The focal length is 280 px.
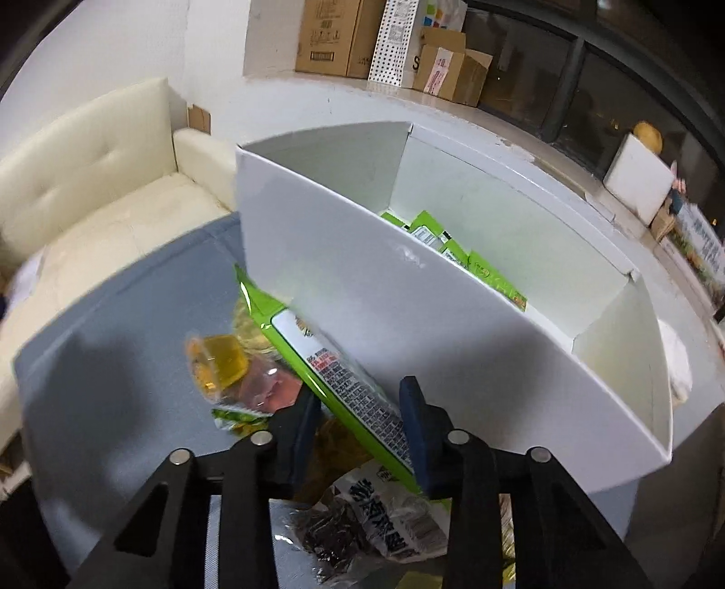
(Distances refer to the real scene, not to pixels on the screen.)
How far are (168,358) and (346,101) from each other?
0.507m

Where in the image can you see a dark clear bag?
(381, 521)

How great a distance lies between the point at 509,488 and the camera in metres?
0.062

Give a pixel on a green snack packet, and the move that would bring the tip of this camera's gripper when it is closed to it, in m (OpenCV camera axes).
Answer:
(345, 376), offset (-0.006, -0.010, -0.015)

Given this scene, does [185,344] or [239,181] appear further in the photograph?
[185,344]

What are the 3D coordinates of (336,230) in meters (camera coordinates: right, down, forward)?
(-0.009, -0.035, 0.115)

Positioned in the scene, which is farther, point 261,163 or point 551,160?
point 551,160

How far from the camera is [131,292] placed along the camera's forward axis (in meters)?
0.196

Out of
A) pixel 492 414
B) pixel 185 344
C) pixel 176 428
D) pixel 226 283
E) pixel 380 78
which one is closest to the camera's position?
pixel 492 414

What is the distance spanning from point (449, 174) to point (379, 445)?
263 mm

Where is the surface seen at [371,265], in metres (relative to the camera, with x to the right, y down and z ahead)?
(0.006, -0.020, 0.113)

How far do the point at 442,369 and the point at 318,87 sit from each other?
0.583m

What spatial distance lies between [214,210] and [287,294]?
0.704m

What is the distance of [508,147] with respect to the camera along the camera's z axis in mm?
295

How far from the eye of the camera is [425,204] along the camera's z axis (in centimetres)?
29.2

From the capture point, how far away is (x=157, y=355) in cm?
16.8

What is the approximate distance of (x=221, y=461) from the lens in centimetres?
6.8

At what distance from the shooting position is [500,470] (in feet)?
0.212

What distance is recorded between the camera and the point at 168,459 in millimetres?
60
